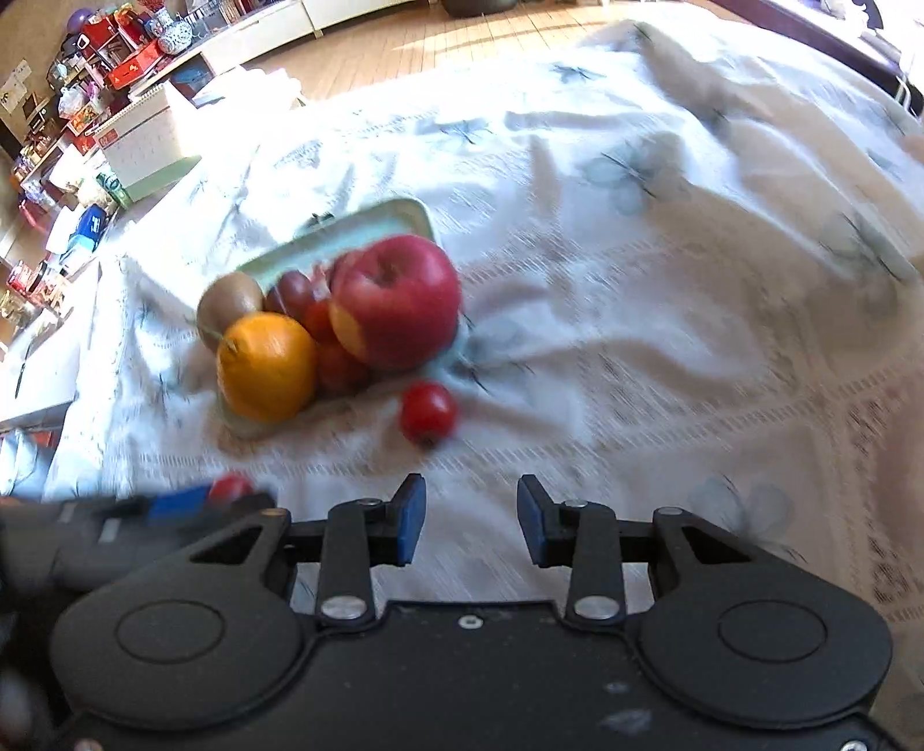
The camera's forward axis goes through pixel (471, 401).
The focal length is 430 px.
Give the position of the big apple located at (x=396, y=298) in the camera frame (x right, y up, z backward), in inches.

(-1.5, 1.6, -8.3)

